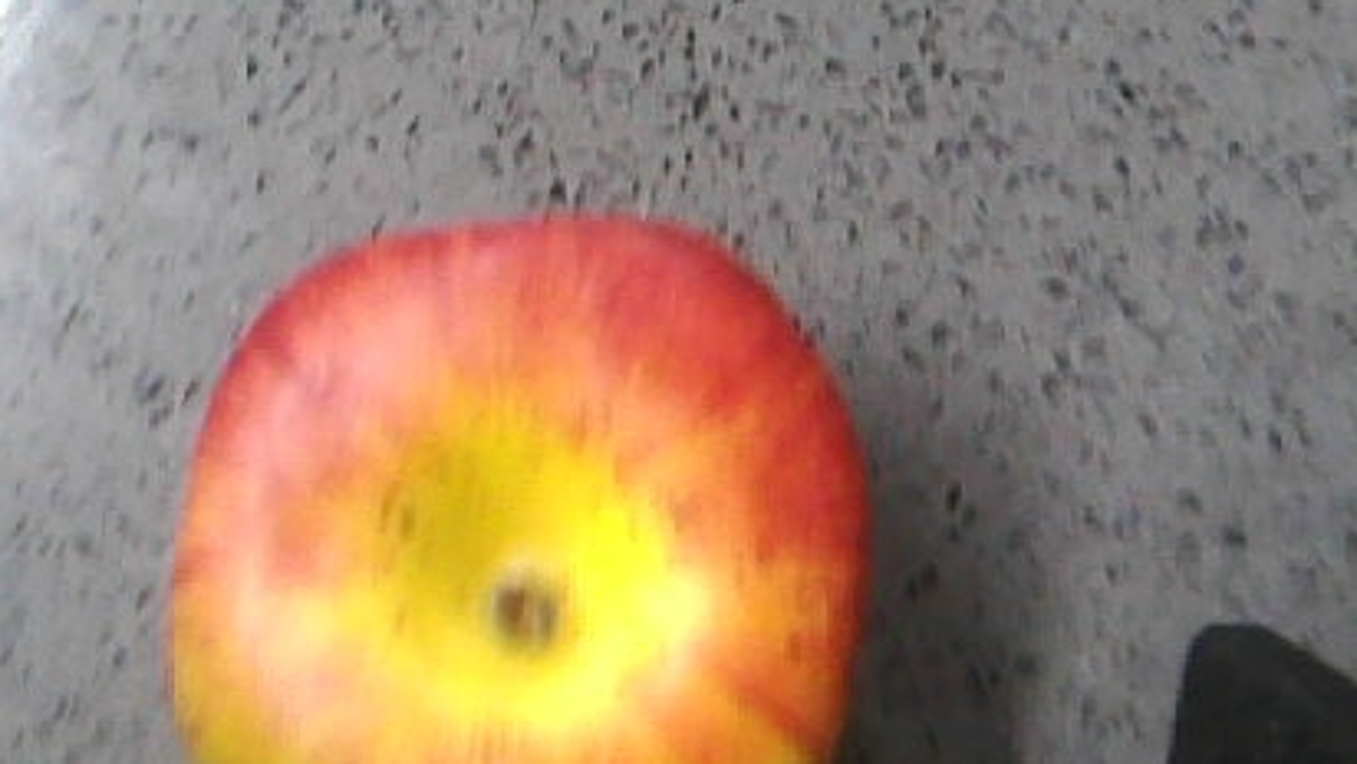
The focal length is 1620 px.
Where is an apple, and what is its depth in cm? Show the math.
Location: (518, 584)
Edges: (177, 565), (865, 594)
Span in pixels = √((865 - 177)² + (594 - 565)²) = 689 px
Physical span ≈ 6.2 cm
Distance from the camera = focal length × physical span / span in pixels = 1620 × 6.2 / 689 = 14.6 cm
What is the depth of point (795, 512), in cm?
14.2
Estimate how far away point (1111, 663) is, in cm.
20.4
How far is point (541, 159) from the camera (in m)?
0.211
